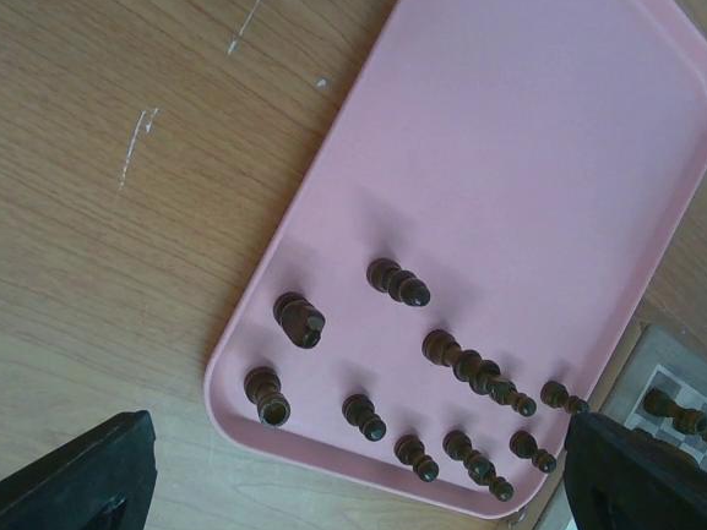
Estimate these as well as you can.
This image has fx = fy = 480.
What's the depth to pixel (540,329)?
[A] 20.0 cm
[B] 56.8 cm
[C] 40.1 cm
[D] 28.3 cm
[D] 28.3 cm

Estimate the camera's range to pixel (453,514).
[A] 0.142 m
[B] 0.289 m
[B] 0.289 m

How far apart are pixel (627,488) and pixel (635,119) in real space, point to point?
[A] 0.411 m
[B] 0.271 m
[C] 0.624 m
[B] 0.271 m

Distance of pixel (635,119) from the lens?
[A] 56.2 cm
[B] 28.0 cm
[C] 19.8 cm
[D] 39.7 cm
[B] 28.0 cm

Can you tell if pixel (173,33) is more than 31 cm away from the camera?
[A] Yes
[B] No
[B] No

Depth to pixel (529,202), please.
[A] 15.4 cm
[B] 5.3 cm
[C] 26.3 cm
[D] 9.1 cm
[C] 26.3 cm

